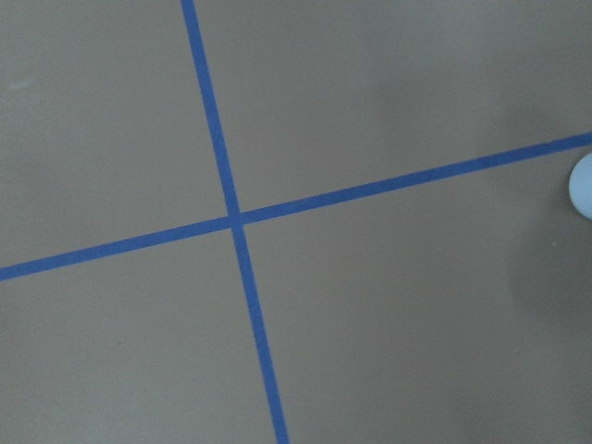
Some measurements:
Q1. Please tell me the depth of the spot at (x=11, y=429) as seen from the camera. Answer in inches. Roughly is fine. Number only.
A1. 14

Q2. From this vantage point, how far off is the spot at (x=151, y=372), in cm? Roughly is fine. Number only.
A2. 35

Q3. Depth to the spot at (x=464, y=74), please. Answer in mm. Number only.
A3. 367

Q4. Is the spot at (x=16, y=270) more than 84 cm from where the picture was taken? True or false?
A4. false

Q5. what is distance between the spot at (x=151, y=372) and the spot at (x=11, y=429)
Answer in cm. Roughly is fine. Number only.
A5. 12

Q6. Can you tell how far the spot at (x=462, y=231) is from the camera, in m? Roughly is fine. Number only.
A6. 0.37

